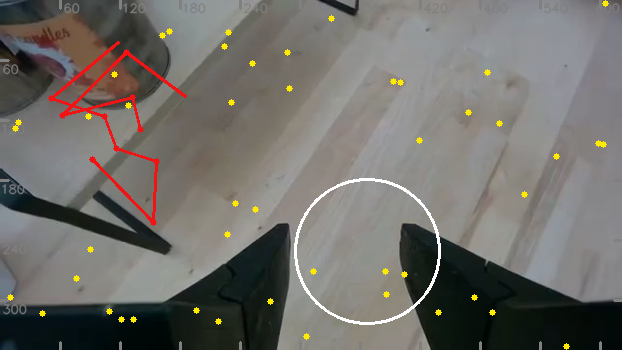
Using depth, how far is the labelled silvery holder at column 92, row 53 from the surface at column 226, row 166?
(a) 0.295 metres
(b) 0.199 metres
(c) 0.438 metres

b

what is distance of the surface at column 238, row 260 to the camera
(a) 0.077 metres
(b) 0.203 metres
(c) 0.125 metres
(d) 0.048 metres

a

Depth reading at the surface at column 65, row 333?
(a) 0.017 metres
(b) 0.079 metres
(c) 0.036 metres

c

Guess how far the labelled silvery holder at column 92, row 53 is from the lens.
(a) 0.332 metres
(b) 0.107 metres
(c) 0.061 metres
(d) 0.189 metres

d

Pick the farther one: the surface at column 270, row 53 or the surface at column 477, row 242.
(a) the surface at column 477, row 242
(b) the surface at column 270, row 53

b

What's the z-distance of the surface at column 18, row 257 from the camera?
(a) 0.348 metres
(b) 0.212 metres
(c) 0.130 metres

a

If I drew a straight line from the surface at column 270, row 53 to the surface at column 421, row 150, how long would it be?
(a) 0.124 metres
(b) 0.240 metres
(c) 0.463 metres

b

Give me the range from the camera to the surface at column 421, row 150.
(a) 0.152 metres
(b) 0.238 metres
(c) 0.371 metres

c

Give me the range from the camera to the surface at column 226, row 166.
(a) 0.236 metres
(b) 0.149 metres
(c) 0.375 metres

c

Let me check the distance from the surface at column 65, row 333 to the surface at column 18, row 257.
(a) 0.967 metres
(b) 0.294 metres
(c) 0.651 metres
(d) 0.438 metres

d

